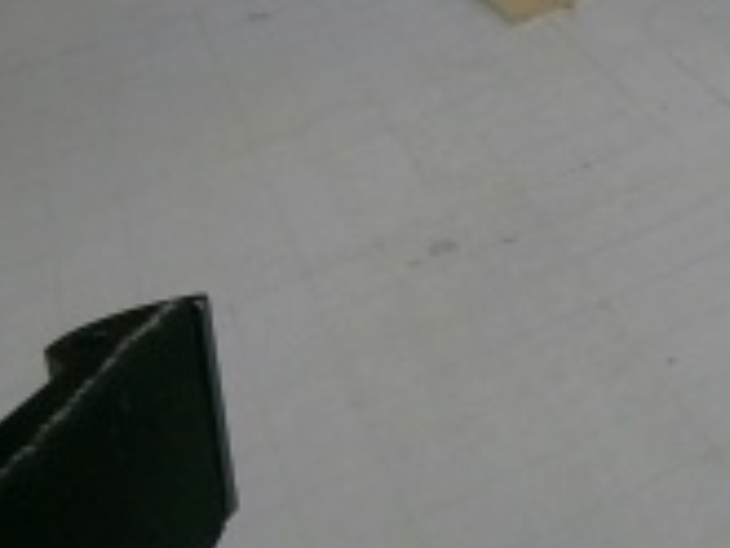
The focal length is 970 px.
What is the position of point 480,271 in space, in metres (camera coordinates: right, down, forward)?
(0.034, -0.001, 0.281)

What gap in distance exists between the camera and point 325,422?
0.26 m

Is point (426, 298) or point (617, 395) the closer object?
point (617, 395)

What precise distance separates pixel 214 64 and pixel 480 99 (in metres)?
0.12

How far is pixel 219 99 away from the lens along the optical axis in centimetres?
39.0

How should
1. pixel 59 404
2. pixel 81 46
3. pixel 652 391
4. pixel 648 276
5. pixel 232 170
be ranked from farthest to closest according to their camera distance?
1. pixel 81 46
2. pixel 232 170
3. pixel 648 276
4. pixel 652 391
5. pixel 59 404

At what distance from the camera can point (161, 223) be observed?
338 millimetres

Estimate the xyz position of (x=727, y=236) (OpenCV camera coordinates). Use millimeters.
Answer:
(104, -11, 264)

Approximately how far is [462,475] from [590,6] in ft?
0.74

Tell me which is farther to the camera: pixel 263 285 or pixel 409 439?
pixel 263 285

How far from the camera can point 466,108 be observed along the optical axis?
344mm

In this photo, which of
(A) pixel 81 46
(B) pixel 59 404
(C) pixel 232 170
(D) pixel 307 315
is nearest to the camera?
(B) pixel 59 404

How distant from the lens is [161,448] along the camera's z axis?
0.09m

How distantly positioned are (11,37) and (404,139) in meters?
0.22

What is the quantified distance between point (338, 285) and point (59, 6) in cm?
26.6

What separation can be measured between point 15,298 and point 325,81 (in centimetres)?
13.3

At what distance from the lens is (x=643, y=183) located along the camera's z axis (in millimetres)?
291

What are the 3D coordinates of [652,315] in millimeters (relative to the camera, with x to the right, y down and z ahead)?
(77, 11, 250)

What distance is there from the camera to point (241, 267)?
31.0cm

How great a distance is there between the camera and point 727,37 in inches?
13.31

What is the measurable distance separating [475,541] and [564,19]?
0.23 metres

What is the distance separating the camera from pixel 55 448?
73mm
